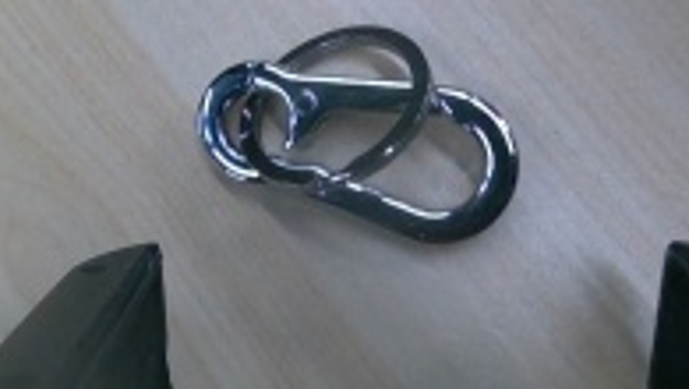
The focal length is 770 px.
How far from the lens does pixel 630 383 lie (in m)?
0.11

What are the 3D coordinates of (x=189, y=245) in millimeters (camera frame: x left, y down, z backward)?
(25, 8, -123)

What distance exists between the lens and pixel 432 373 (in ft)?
0.38

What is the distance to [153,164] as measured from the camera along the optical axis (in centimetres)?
12.6

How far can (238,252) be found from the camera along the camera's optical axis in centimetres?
12.2

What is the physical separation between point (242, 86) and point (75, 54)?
32 millimetres

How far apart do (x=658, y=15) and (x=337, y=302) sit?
0.224 ft

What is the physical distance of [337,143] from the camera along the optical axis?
124 millimetres

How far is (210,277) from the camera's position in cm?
12.2

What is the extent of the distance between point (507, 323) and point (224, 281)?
0.147 feet

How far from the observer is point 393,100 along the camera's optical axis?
0.391 ft

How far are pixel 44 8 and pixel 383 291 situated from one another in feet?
0.25

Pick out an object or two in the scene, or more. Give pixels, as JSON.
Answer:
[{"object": "ring", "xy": [358, 143]}]

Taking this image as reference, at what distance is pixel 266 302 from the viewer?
121mm

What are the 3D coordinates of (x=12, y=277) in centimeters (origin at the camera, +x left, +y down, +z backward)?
(5.4, 1.4, -12.5)
